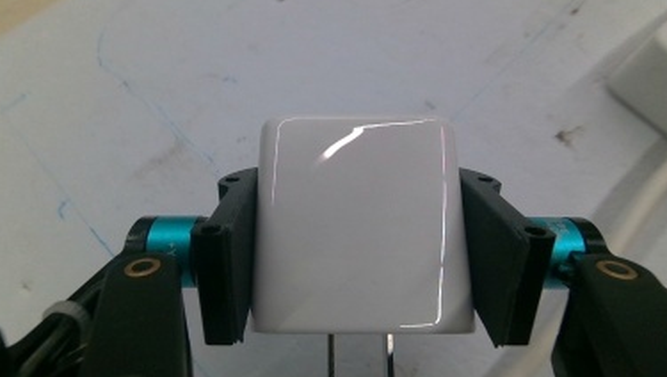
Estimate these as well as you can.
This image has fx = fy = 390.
**What is the true 3D distance from the power strip seen at <660, 68> to pixel <623, 13>? Answer in centimeters. Number only.**
6.0

**Pixel <623, 13> and the glossy white plug block seen at <356, 224>: which is further from the camera?**
pixel <623, 13>

**If I'm looking through this camera, how far away is the power strip seen at <660, 68>? Answer in centimeters. Number only.**
15.4

